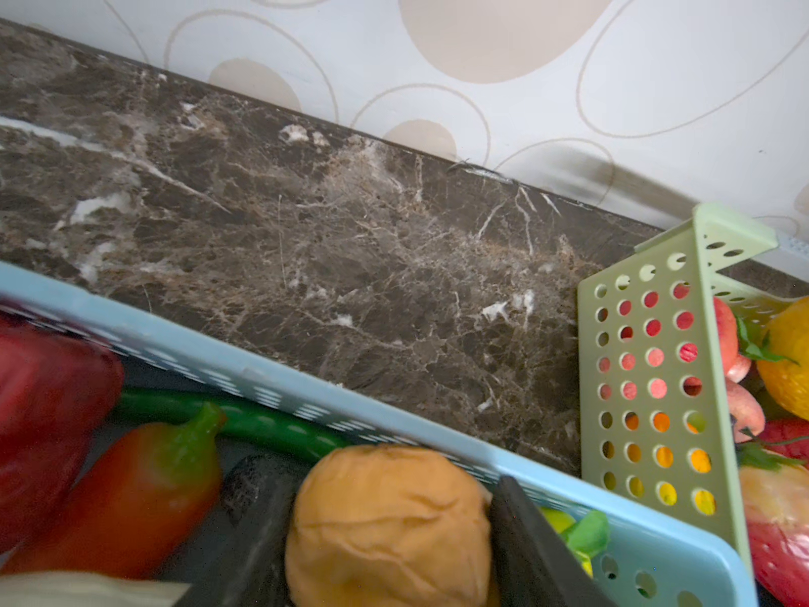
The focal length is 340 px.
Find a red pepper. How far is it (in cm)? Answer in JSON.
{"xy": [144, 496], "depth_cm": 10.5}
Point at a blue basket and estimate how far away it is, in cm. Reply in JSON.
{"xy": [664, 557], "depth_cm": 13.2}
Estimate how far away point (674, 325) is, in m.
0.166
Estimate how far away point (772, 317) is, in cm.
22.4
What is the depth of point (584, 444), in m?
0.203
